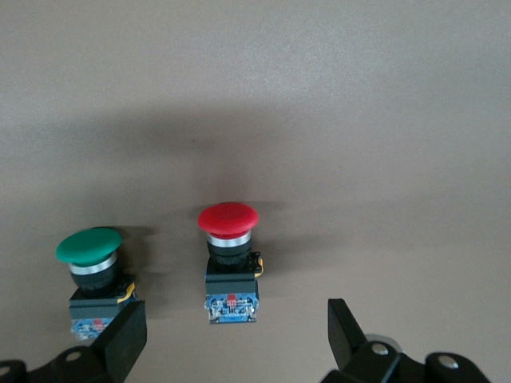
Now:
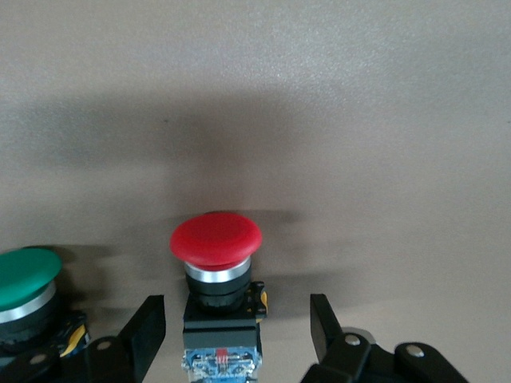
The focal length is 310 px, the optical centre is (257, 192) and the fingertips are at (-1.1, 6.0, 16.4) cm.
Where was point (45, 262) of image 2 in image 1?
[110, 237]
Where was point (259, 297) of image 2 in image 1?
[257, 261]
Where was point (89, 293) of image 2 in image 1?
[137, 260]
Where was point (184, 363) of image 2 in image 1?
[205, 305]
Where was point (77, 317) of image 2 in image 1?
[128, 277]
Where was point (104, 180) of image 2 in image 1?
[150, 180]
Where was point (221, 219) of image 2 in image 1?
[231, 206]
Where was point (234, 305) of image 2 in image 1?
[240, 264]
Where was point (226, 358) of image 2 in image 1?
[234, 302]
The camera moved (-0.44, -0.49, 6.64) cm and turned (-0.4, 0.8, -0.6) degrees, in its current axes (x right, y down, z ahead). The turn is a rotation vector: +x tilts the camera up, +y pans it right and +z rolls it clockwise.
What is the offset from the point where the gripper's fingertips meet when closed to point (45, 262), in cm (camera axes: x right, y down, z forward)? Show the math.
Match in image 1: (110, 237)
Lens distortion: small
Without the rotation = (110, 237) rotated by (0.4, -0.8, 0.6) degrees = (104, 234)
Shift in x = 104 - 45 = 59 px
Pixels from centre = 104 - 257 = -153 px
Depth = (focal length × move right - pixels from centre × move ahead) / shift = (310 × (-0.44) - (-153) × 6.64) / 59 = (-136.4 - (-1015.92)) / 59 = 879.52 / 59 = 14.9 cm
Right of the camera = (x - centre x) × depth / focal length = (45 - 257) × 14.9 / 310 = -10.2 cm
Down from the camera = (y - centre y) × depth / focal length = (262 - 192) × 14.9 / 310 = 3.4 cm
From the fingertips = (right, down, depth) - fingertips = (-10.2, 3.4, 14.9) - (-1.1, 6.0, 16.4) = (-9.1, -2.6, -1.5) cm
Between the fingers? no
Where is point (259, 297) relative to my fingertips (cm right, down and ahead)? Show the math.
Match in image 1: (257, 261)
Lens distortion: small
Without the rotation = (257, 261) rotated by (0.4, -0.8, 0.6) degrees = (252, 259)
Shift in y = 259 - 297 = -38 px
Pixels from centre = 259 - 192 = 67 px
Depth = (focal length × move down - pixels from centre × move ahead) / shift = (310 × (-0.49) - 67 × 6.64) / (-38) = (-151.9 - 444.88) / (-38) = -596.78 / (-38) = 15.7 cm
Right of the camera = (x - centre x) × depth / focal length = (259 - 257) × 15.7 / 310 = 0.1 cm
Down from the camera = (y - centre y) × depth / focal length = (297 - 192) × 15.7 / 310 = 5.3 cm
From the fingertips = (right, down, depth) - fingertips = (0.1, 5.3, 15.7) - (-1.1, 6.0, 16.4) = (1.2, -0.7, -0.7) cm
Between the fingers? yes
